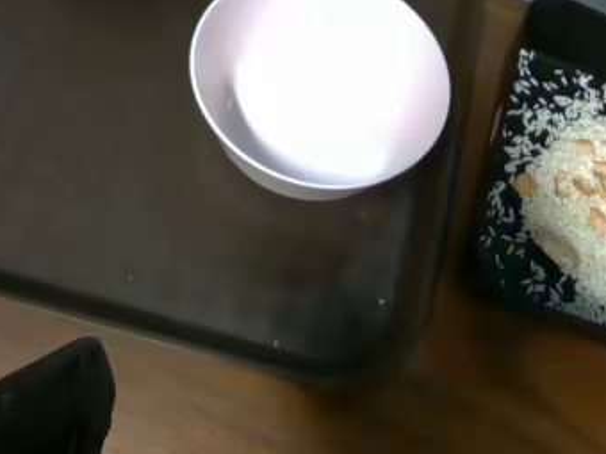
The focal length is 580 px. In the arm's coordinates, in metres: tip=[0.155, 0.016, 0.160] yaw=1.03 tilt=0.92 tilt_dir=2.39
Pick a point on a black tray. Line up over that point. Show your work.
Black tray: at (27, 170)
Spot straight below the gripper: (279, 430)
Offset right in the picture ≈ -0.122 m
Offset up in the picture ≈ 0.104 m
Picture right, in the arm's axes = (cos(yaw), sin(yaw)) = (cos(1.03), sin(1.03)) = (0.515, 0.857)
Picture up, in the arm's axes = (-sin(yaw), cos(yaw)) = (-0.857, 0.515)
Move = offset right * picture right + offset up * picture up = -0.122 * (0.515, 0.857) + 0.104 * (-0.857, 0.515) = (-0.152, -0.051) m
Goal = tip + move = (0.155, 0.016) + (-0.152, -0.051) = (0.003, -0.035) m
Distance to move = sqrt((-0.152)^2 + (-0.051)^2) = 0.160 m
Already lined up (within 0.02 m)? 0.160 >= 0.02, so no
